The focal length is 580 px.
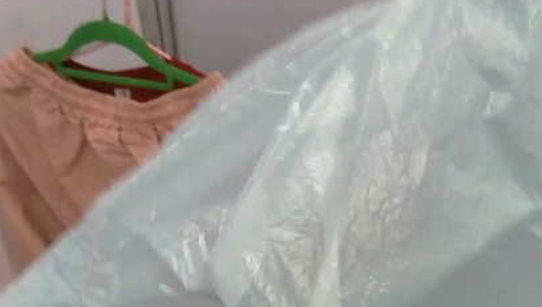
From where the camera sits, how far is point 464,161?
0.358 feet

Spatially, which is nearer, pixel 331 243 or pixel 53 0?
pixel 331 243

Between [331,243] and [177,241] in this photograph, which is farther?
[177,241]

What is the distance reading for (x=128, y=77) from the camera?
67.6cm

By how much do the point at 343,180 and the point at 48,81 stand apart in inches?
26.25

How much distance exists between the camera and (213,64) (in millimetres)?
1019

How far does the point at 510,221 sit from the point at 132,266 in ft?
0.319

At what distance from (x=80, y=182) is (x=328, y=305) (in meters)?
0.700

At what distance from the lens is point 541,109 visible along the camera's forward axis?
115mm

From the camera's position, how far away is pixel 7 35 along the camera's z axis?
787mm

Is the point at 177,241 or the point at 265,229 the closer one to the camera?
the point at 265,229

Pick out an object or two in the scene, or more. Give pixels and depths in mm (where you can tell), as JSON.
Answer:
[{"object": "green hanger", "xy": [109, 40]}, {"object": "pink garment", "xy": [63, 140], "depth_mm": 726}, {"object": "film", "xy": [375, 166]}]

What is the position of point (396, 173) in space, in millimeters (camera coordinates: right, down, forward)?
(23, 4, 107)

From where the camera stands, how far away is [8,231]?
0.824 metres

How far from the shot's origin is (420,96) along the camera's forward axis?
11.5cm

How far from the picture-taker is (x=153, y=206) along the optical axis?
0.155 m

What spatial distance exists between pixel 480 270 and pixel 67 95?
26.23 inches

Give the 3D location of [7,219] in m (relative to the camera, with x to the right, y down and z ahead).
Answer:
(-0.373, 0.095, 0.812)
